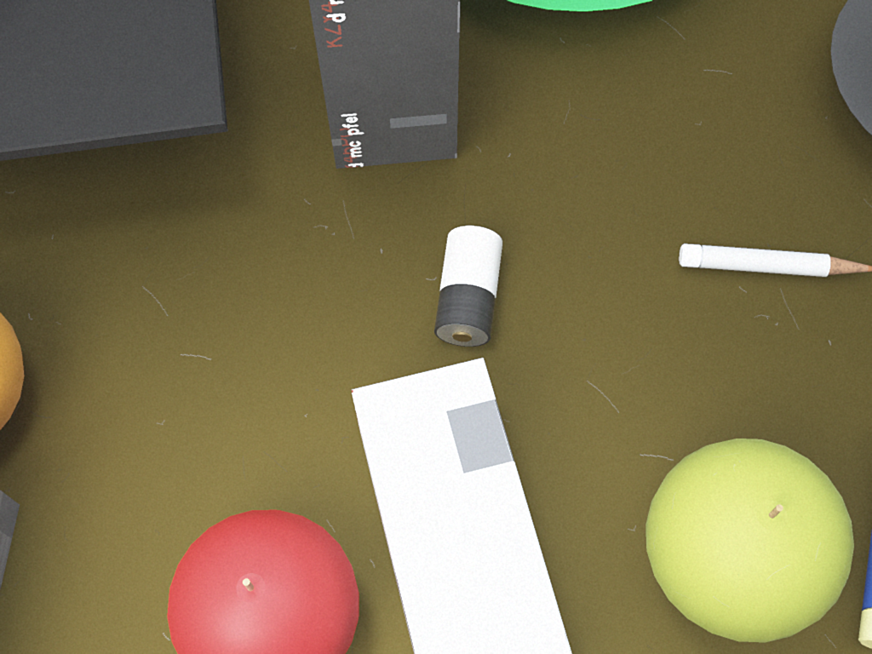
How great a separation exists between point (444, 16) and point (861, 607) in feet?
0.991

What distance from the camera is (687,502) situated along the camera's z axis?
1.387 ft

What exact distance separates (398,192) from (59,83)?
0.542ft

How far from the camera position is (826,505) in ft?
1.368

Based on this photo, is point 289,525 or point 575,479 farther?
point 575,479

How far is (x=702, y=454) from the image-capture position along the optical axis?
438 mm

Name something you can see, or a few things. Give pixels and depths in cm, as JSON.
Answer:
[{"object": "battery", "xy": [468, 286], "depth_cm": 50.1}]

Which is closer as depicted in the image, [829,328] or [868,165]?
[829,328]

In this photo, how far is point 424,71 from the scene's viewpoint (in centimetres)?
49.3

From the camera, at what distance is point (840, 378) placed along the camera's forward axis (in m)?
0.510

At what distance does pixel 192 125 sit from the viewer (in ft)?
1.558

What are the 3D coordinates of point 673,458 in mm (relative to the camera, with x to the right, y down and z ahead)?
(105, 58, 495)

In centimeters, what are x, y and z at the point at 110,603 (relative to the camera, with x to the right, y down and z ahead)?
(-13.7, 11.7, 47.0)

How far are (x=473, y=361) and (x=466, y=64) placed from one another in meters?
0.197

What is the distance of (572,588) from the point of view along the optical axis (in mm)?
472

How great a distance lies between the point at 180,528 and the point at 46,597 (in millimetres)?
61

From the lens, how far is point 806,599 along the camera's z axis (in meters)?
0.409
